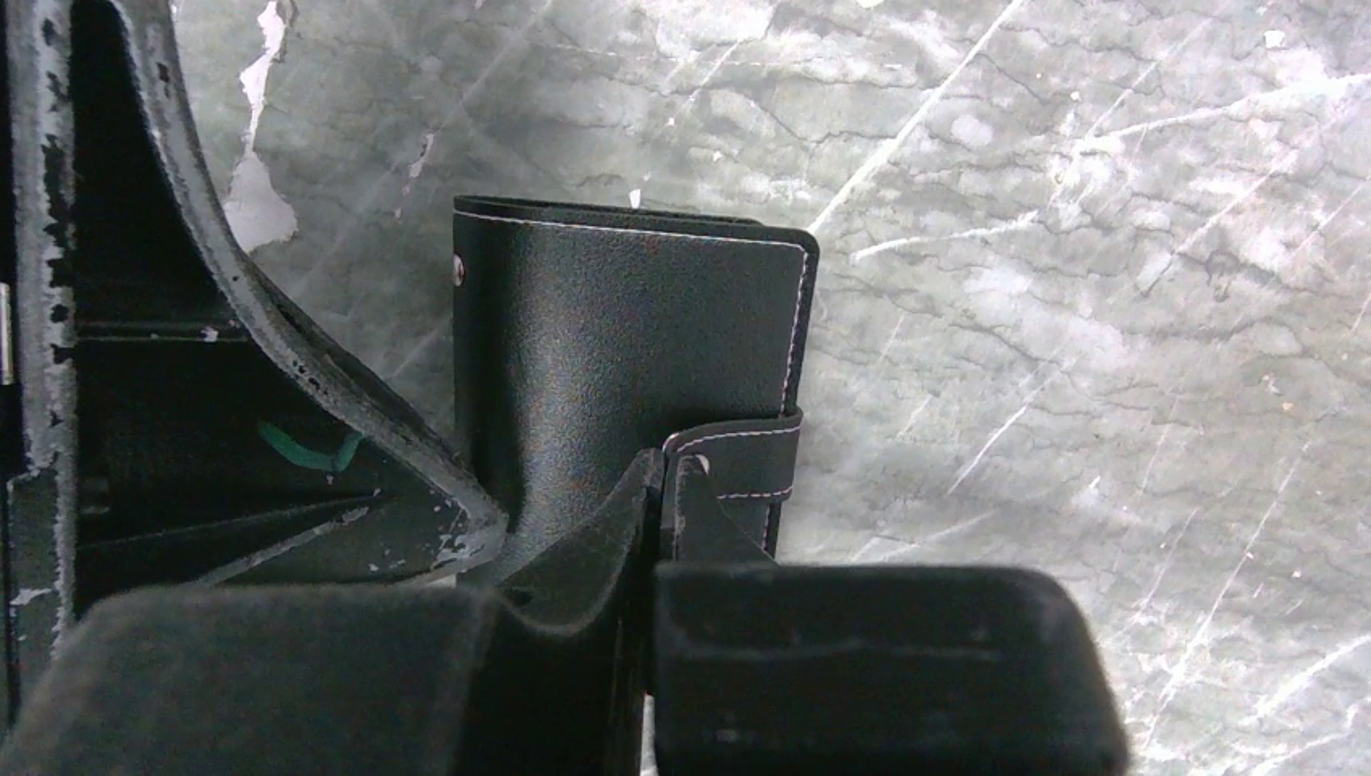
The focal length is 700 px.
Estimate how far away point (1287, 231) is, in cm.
17.7
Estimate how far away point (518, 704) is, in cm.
4.2
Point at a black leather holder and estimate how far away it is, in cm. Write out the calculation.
Location: (631, 311)
Edge pixels: (456, 387), (797, 387)
Size in the image = 797 - 456 = 341 px
Physical size ≈ 7.9 cm
Distance from the camera = focal length × physical size / size in the image = 700 × 7.9 / 341 = 16.2 cm
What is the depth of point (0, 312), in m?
0.067
